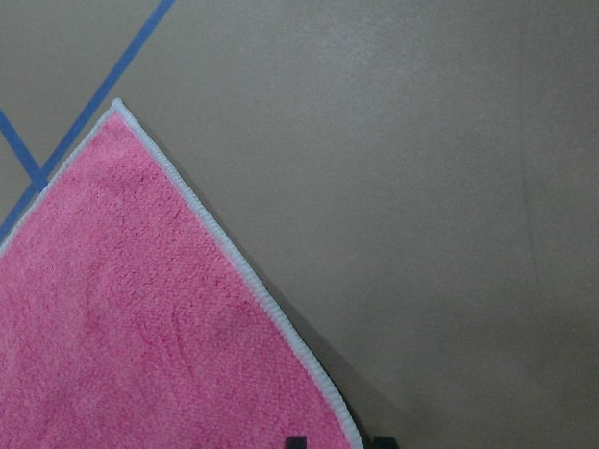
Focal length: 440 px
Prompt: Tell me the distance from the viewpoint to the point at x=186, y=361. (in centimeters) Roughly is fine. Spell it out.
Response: Twenty-one centimetres.

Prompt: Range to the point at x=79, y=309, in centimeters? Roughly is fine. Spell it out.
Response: Twenty-four centimetres.

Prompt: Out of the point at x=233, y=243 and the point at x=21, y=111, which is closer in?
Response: The point at x=233, y=243.

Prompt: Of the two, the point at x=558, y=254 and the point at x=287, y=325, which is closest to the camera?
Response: The point at x=558, y=254.

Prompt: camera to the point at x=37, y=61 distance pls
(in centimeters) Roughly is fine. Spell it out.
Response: Thirty-one centimetres.

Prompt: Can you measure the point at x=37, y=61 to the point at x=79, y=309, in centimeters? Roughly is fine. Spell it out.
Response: Nineteen centimetres.

